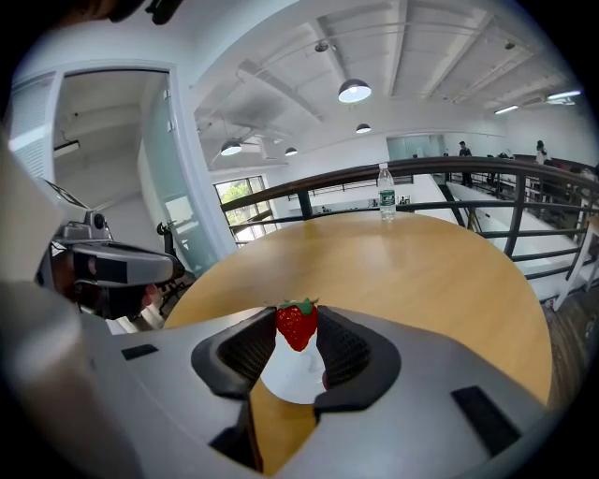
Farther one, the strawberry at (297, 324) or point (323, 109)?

Point (323, 109)

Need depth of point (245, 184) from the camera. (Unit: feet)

20.2 ft

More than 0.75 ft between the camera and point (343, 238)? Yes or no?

Yes

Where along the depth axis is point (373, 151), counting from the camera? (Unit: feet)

18.2 ft

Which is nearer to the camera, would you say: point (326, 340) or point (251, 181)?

Point (326, 340)

